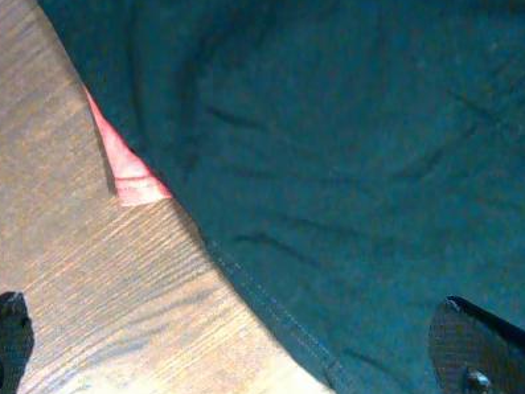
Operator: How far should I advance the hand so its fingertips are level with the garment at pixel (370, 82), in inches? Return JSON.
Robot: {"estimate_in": 6}
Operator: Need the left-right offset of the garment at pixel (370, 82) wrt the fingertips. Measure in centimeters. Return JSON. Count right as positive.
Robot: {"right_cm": 8}
